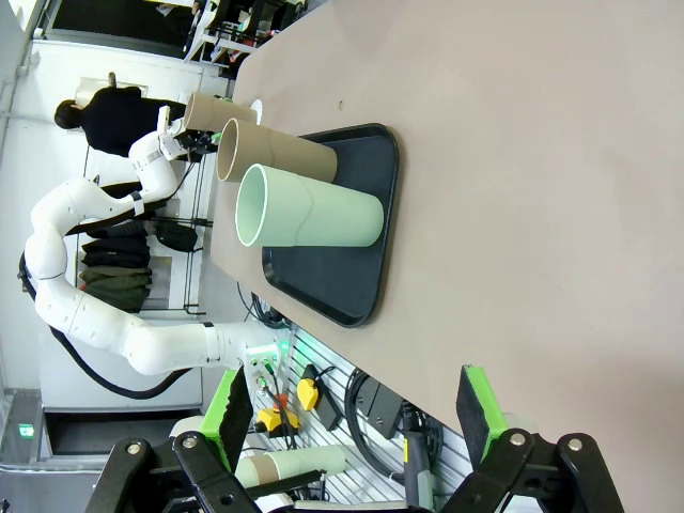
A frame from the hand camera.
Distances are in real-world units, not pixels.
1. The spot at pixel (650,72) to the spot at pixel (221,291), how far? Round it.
13 ft.
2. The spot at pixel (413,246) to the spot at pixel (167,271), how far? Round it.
14 ft.
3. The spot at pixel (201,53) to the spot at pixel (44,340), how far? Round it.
12 ft.
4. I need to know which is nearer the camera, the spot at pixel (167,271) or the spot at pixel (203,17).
The spot at pixel (203,17).
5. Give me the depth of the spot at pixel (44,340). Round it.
11 ft.
